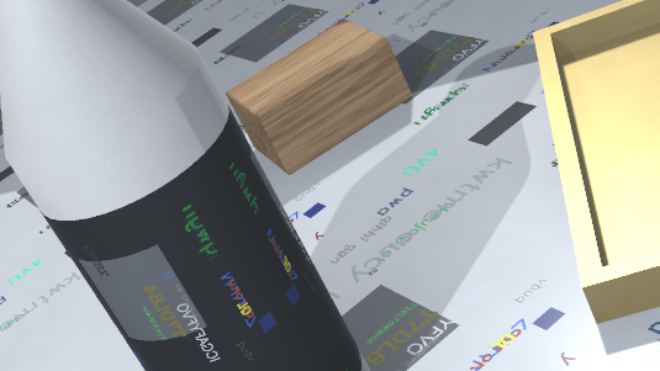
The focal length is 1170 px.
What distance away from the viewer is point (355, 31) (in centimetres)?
59.2

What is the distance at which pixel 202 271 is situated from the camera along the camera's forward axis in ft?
1.144

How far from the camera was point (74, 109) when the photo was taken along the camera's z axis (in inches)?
12.79

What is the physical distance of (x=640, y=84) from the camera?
0.502 meters

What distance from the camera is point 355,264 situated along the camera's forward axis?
485 millimetres

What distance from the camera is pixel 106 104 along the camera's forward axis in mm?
325

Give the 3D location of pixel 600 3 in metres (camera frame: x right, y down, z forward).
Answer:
(0.134, -0.091, 0.588)

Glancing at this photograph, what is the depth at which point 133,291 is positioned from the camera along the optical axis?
1.152ft

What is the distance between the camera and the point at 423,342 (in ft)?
1.395

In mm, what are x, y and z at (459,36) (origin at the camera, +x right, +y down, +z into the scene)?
(69, -79, 624)

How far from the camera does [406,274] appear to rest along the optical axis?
0.464 m

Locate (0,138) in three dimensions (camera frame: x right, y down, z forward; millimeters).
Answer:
(-225, -32, 795)
